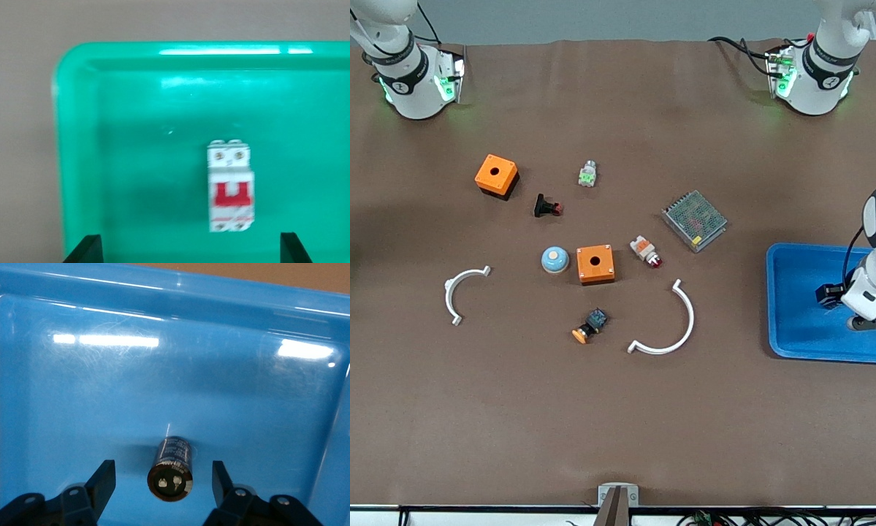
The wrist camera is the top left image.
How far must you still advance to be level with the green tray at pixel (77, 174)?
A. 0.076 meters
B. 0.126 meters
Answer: B
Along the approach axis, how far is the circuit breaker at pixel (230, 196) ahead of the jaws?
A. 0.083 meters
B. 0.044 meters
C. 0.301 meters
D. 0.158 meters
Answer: A
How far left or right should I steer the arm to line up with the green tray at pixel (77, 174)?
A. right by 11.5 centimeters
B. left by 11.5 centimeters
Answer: B
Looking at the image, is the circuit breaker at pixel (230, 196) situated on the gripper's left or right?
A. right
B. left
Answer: A
